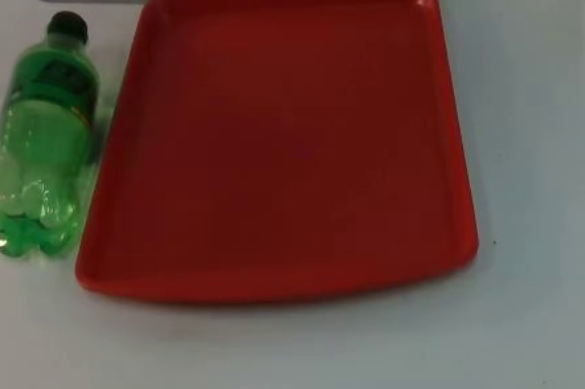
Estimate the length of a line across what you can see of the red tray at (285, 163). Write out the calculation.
Physical size ≈ 25.6 cm
Edges: (105, 153), (455, 109)
Apparent size = sqrt((455 - 105)^2 + (153 - 109)^2) = 353 px
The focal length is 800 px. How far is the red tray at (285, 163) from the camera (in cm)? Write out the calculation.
Distance from the camera = focal length * physical size / apparent size = 800 * 25.6 / 353 = 58.0 cm
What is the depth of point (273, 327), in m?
0.49
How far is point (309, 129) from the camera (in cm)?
60.7
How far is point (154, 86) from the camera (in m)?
0.65
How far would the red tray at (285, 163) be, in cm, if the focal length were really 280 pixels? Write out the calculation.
Distance from the camera = focal length * physical size / apparent size = 280 * 25.6 / 353 = 20.3 cm
